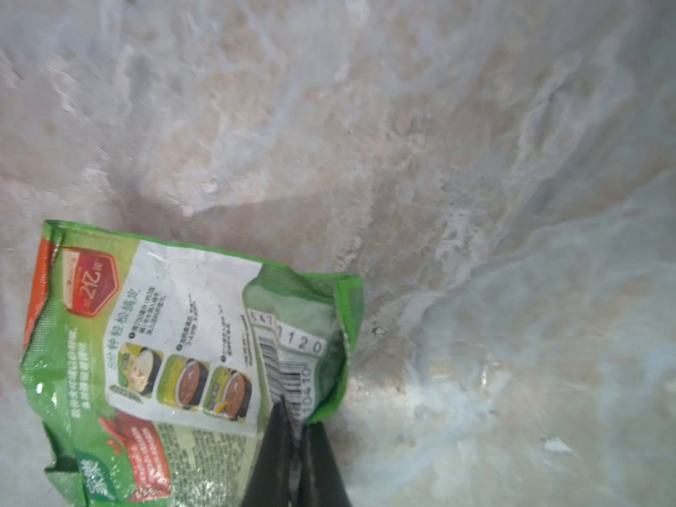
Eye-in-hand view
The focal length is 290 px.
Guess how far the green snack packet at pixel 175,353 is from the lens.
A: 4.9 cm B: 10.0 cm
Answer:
B: 10.0 cm
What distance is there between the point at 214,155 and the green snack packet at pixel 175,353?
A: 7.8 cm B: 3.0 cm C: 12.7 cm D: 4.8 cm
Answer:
A: 7.8 cm
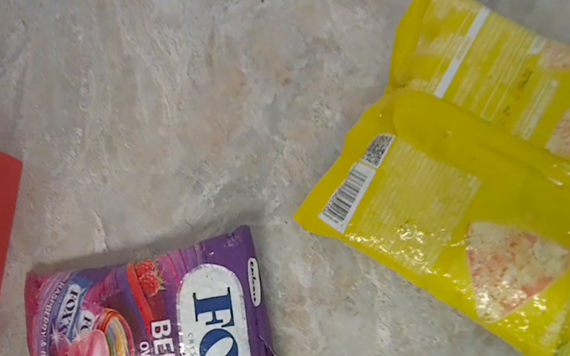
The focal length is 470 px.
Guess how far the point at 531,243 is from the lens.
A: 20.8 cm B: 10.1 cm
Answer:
A: 20.8 cm
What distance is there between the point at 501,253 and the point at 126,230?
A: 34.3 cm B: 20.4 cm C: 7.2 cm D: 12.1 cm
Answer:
B: 20.4 cm
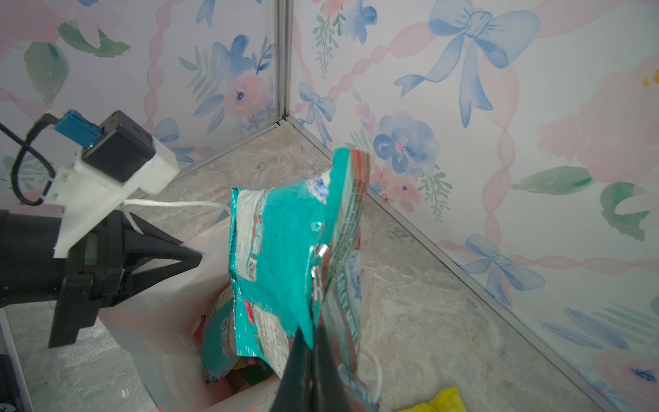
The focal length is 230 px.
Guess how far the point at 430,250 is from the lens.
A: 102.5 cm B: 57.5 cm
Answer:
B: 57.5 cm
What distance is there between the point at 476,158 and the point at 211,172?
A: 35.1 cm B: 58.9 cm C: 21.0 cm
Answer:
B: 58.9 cm
